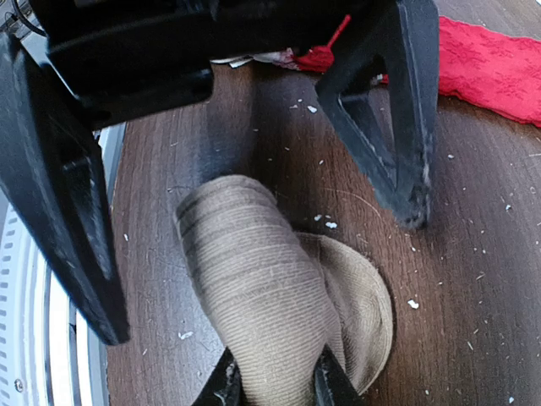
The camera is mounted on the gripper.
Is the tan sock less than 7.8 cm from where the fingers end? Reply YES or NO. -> YES
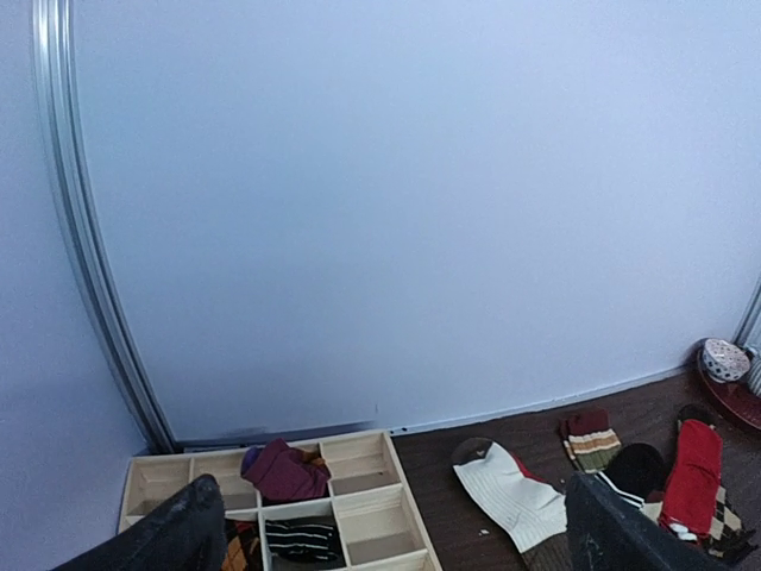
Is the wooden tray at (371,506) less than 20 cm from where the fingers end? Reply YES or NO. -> NO
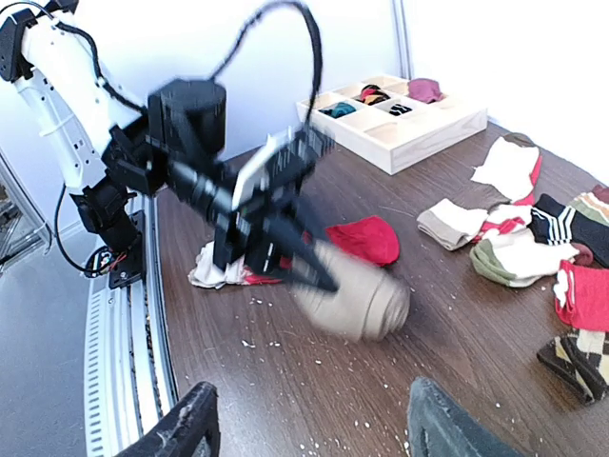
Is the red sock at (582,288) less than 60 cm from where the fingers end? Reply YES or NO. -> YES
